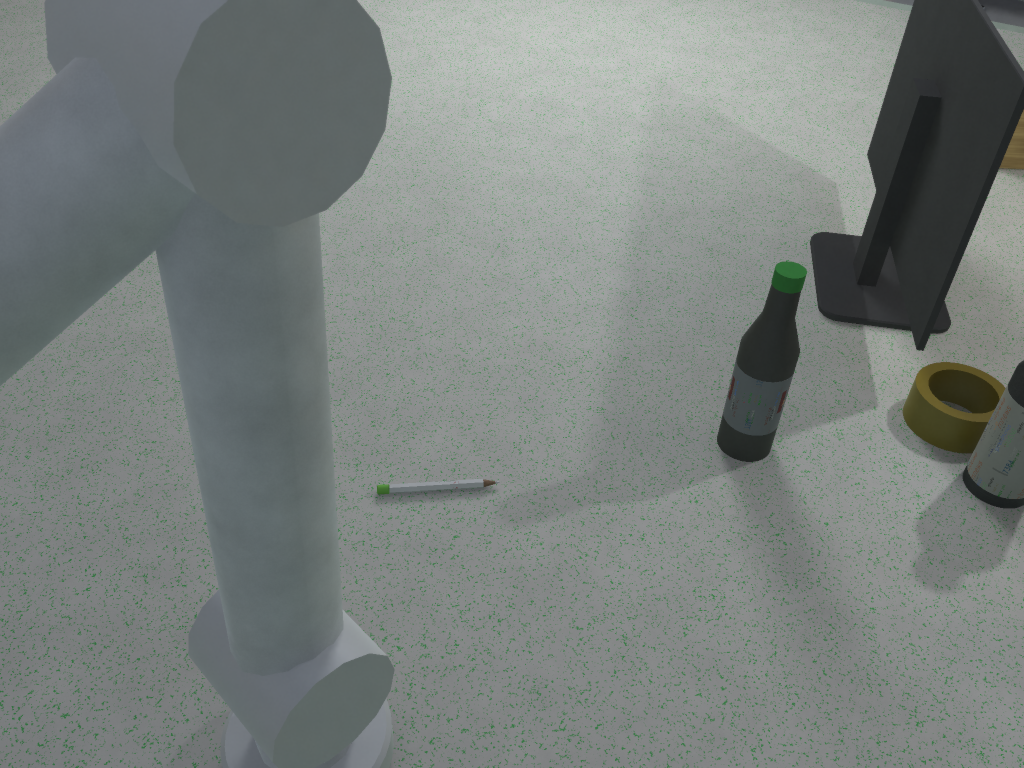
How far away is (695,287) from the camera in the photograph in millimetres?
1251

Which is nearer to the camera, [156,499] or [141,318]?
[156,499]

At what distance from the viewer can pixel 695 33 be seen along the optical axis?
2.015 m

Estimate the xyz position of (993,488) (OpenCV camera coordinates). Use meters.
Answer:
(0.502, 0.109, 0.944)

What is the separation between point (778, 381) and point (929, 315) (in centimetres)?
22.6

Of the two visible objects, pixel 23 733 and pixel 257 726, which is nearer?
pixel 257 726

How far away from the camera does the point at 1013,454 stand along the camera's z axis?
911mm

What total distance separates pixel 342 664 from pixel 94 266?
1.051 feet

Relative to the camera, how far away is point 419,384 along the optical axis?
107.7 cm

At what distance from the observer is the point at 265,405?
1.491 ft

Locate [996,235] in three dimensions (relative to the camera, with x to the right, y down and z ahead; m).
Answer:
(0.740, -0.227, 1.382)

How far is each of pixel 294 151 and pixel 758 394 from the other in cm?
66.8

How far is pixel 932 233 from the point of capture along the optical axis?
103.9 cm

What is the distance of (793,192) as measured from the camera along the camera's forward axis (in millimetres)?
1467

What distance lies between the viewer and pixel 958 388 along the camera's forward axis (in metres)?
1.066

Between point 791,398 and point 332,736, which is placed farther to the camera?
point 791,398

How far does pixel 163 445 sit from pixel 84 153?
0.685 meters

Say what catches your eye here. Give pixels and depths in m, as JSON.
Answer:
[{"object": "bottle", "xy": [763, 370], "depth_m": 0.913}]
